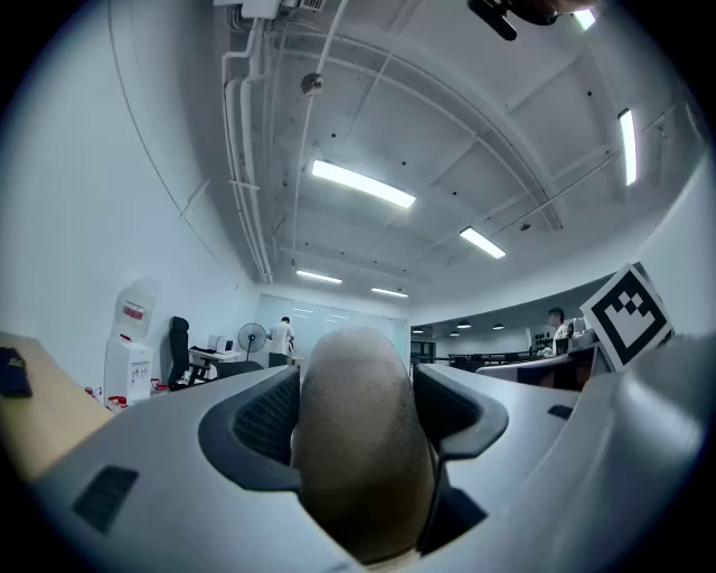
Of point (340, 246) and point (378, 151), the camera is farther from point (340, 246).
Point (394, 327) is at a depth of 6.71 m.
By my estimate, point (389, 325) is 6.71 m from the camera.
The depth at point (421, 167) is 2.54 m.
Going straight from point (340, 246) to point (341, 197) covers 2.07 m.
Point (341, 197) appears at a camera distance of 3.51 m.
